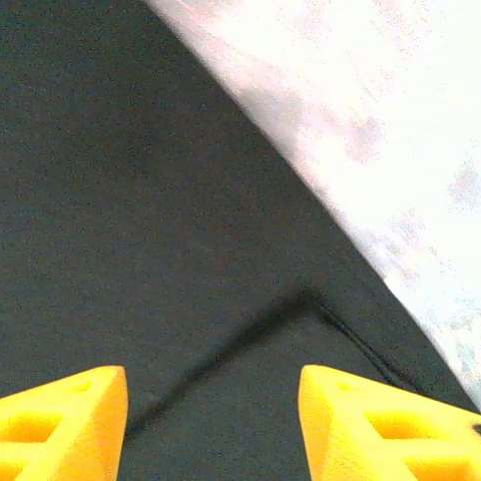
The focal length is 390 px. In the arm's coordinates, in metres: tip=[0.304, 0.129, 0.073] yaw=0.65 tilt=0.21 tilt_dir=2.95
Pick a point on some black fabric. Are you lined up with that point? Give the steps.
Black fabric: pixel (92, 212)
Going straight down, the gripper lands at: (235, 281)
Error right in the picture ≈ -0.056 m
Error up in the picture ≈ 0.026 m
Picture right, in the arm's axes = (cos(yaw), sin(yaw)) = (cos(0.65), sin(0.65)) = (0.796, 0.605)
Picture up, in the arm's axes = (-sin(yaw), cos(yaw)) = (-0.605, 0.796)
Move = error right × picture right + error up × picture up = -0.056 × (0.796, 0.605) + 0.026 × (-0.605, 0.796) = (-0.060, -0.013) m
New position = tip + move = (0.304, 0.129) + (-0.060, -0.013) = (0.244, 0.116) m
Distance to move = √((-0.060)² + (-0.013)²) = 0.061 m
Lined up (within 0.02 m)? 0.061 ≥ 0.02, so no
